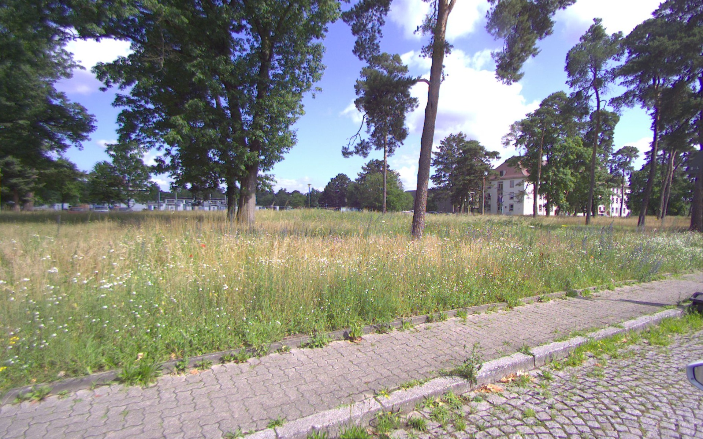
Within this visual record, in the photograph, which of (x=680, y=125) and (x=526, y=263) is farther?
(x=680, y=125)

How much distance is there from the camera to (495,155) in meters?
64.1

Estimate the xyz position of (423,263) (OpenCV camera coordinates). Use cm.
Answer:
(111, 65, 583)

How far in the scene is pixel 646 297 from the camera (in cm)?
620

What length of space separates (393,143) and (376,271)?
37.2 ft

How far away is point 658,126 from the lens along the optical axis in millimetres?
28630

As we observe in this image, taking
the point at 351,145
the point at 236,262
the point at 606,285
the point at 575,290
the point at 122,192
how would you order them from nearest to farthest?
1. the point at 236,262
2. the point at 575,290
3. the point at 606,285
4. the point at 351,145
5. the point at 122,192

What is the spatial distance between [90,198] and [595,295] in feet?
277

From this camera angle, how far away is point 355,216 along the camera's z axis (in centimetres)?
2920

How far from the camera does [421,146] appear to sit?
15.5 metres

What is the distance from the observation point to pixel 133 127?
76.1 feet

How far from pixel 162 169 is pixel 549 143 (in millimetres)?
59387

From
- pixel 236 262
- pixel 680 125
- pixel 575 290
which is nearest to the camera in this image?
pixel 236 262

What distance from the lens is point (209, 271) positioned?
14.1 ft

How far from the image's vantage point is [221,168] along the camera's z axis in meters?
23.0

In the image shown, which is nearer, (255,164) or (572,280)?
(572,280)

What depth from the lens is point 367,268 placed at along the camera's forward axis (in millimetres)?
5624

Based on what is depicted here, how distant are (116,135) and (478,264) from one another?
24942mm

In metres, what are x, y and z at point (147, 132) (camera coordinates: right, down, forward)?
(-12.86, -5.39, 22.45)

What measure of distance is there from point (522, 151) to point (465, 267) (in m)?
64.4

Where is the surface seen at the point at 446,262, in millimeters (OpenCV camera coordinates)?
(1565, 657, 6145)

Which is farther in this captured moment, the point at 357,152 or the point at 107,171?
the point at 107,171

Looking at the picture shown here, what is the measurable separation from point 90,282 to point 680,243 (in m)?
13.6
